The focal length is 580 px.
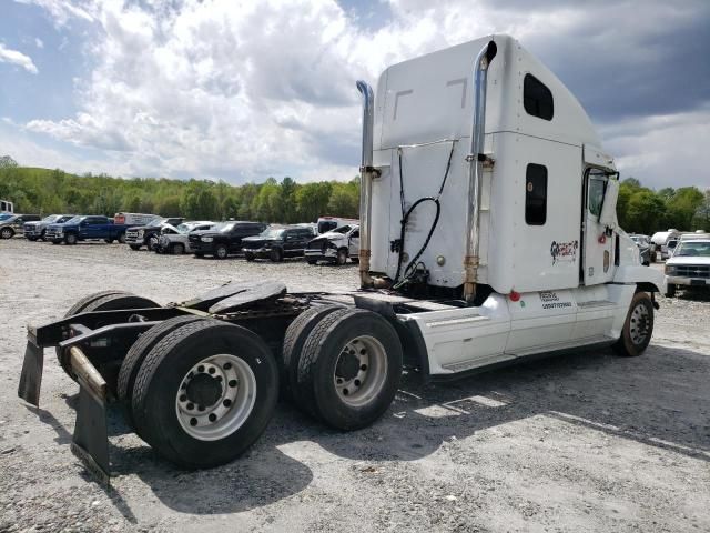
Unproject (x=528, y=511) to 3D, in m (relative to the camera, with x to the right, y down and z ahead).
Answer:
(1.06, 1.50, 3.57)

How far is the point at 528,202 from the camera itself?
6.37 metres

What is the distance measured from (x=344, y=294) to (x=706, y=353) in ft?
18.7

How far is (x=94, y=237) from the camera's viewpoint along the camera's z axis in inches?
1502

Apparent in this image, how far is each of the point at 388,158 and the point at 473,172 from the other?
152 cm

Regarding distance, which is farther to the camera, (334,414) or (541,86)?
(541,86)

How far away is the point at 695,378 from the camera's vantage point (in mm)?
7035

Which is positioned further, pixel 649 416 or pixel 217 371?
pixel 649 416

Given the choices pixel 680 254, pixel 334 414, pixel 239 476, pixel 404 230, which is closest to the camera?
pixel 239 476

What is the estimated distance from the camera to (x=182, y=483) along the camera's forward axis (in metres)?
3.80

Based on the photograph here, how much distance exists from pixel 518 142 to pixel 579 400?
275 centimetres

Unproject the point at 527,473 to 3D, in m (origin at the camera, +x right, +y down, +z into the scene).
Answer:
(1.22, 1.46, 4.12)

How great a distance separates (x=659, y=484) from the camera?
400cm

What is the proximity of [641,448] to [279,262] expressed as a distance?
2245cm

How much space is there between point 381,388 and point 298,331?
868 mm

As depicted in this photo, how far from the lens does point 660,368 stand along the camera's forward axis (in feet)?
24.7

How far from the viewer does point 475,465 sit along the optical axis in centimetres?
423

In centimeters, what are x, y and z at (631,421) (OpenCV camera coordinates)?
(253, 142, 534)

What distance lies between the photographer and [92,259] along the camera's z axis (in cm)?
2495

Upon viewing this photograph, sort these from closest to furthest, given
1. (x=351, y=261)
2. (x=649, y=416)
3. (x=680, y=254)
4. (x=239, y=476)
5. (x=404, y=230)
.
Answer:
(x=239, y=476) < (x=649, y=416) < (x=404, y=230) < (x=680, y=254) < (x=351, y=261)

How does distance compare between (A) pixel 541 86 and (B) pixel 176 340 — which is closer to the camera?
(B) pixel 176 340

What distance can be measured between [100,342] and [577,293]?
18.1 feet

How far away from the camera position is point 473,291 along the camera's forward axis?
6180 millimetres
